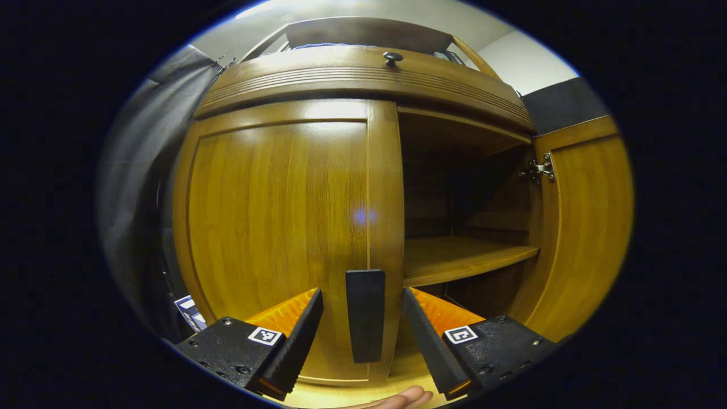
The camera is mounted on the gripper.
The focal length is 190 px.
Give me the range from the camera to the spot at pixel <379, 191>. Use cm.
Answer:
That's 15.5 cm.
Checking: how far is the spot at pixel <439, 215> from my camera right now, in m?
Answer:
Approximately 0.527 m.
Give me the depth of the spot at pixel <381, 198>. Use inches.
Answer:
6.1 in or so.
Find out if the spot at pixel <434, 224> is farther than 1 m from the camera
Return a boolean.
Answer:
False
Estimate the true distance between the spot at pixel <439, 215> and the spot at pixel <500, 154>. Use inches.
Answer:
Roughly 11.5 in.
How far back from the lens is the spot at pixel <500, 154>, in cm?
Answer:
Estimated at 28.1 cm.
